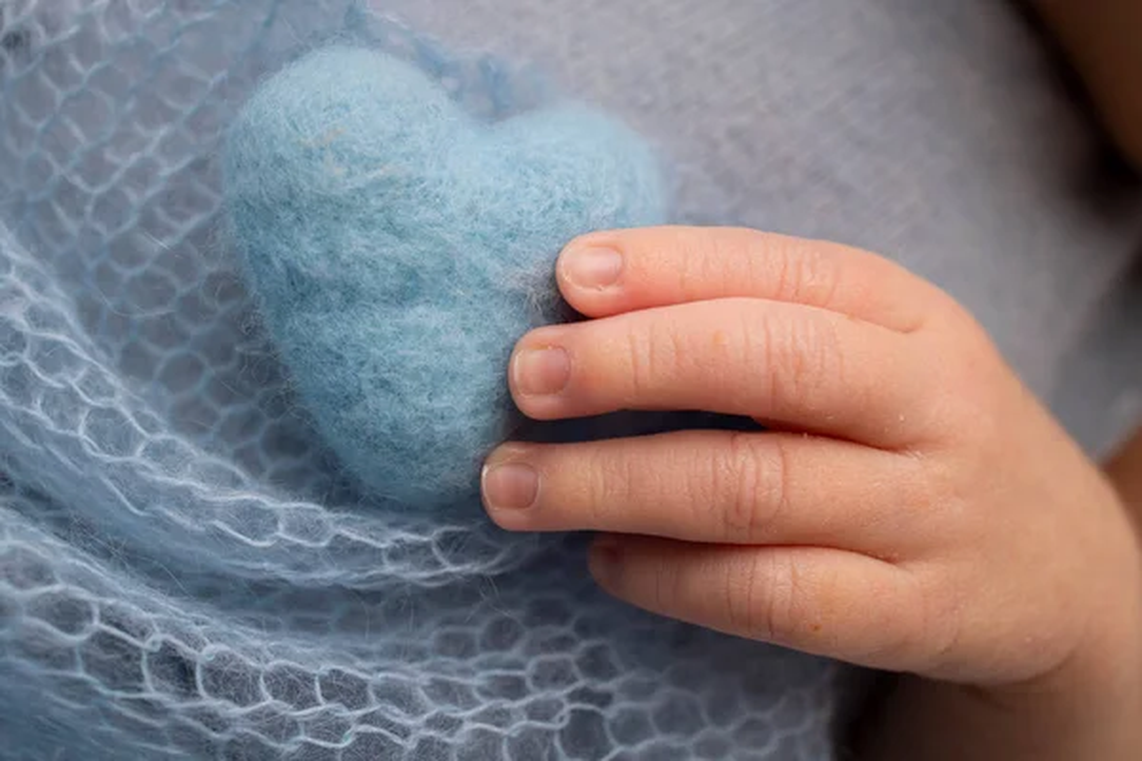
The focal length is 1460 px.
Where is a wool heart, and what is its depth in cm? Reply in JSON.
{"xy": [413, 252], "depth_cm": 11.6}
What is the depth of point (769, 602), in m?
0.127
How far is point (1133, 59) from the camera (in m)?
0.158
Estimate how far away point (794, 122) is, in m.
0.150
